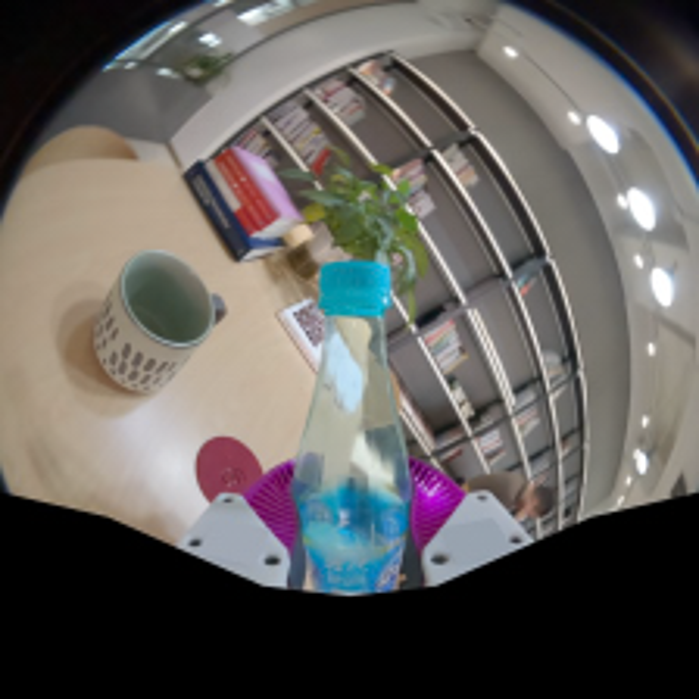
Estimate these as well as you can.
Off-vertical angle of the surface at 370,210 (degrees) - 57 degrees
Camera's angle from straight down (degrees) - 71 degrees
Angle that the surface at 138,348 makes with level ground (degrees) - 86 degrees
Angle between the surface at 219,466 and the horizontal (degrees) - 2 degrees
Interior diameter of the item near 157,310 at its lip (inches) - 3.5 inches
